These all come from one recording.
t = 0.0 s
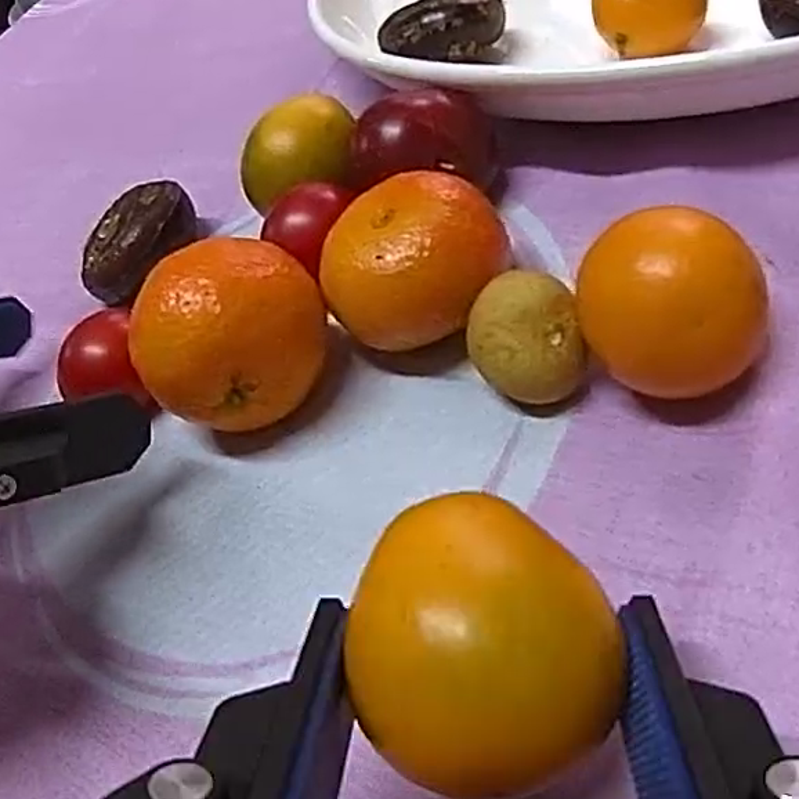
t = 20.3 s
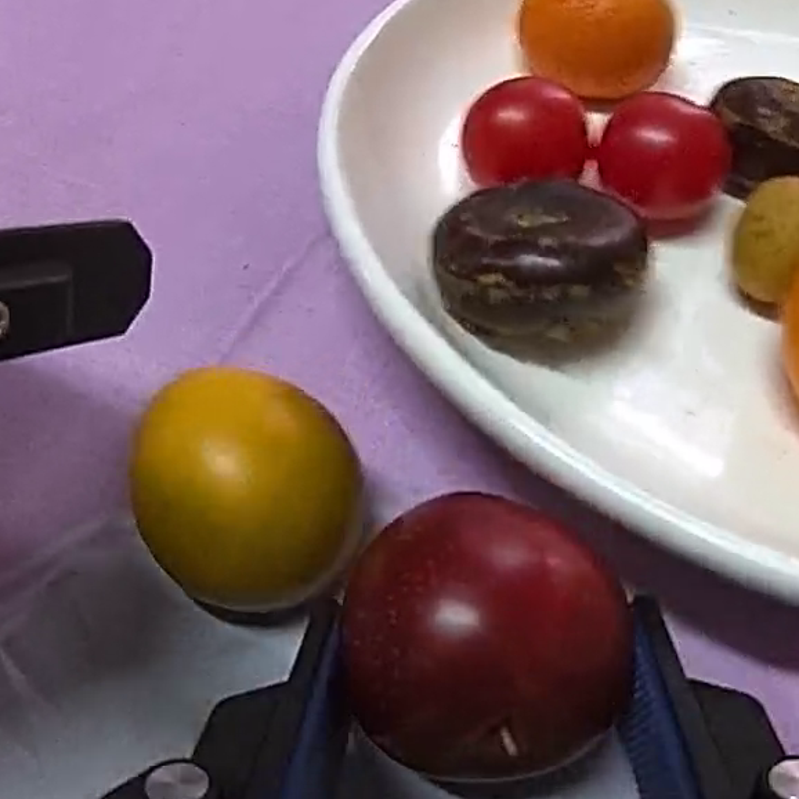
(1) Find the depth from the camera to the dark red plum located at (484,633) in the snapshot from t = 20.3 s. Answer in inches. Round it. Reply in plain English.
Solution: Around 4 inches.
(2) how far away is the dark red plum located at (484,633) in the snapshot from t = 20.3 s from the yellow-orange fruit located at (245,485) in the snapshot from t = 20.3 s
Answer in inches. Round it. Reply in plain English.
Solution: Just about 2 inches.
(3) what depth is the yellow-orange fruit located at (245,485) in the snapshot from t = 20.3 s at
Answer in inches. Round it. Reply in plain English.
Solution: Roughly 5 inches.
